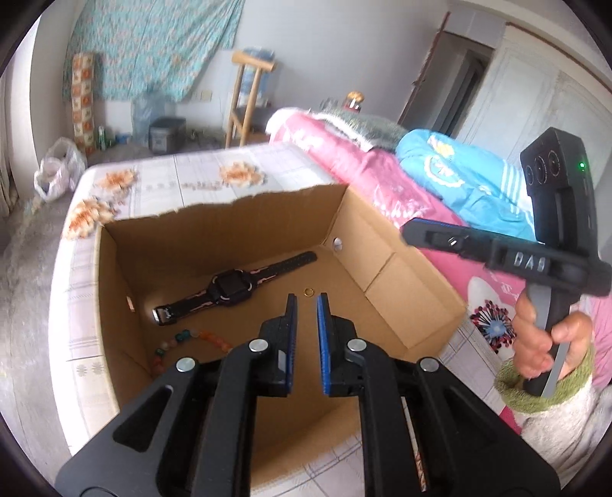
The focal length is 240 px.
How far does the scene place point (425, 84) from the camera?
7.306 feet

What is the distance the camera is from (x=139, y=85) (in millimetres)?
1065

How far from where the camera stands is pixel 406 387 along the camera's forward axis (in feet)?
0.20

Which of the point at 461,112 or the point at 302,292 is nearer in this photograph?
the point at 302,292

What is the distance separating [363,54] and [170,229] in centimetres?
241.7

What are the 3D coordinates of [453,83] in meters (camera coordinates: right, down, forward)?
(2.152, -2.359, 2.347)

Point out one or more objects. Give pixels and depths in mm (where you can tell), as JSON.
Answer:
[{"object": "cardboard box", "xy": [417, 306], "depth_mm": 236}, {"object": "gold ring", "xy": [308, 293]}, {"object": "bead bracelet", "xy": [191, 338]}, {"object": "black watch", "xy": [230, 287], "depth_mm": 251}]

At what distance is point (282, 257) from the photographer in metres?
0.32

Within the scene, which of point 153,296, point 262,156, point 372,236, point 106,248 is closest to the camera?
point 106,248

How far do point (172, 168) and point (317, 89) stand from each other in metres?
1.92

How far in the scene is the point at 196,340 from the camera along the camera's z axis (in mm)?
207

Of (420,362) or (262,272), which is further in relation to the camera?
(262,272)

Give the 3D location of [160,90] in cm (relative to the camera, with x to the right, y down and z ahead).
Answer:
(-108.2, -111.8, 118.9)

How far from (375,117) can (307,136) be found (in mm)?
460

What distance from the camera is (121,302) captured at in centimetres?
16.0

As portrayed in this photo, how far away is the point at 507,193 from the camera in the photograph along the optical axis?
0.55 m

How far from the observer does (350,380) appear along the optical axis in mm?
67

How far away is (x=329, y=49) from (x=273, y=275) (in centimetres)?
215.6
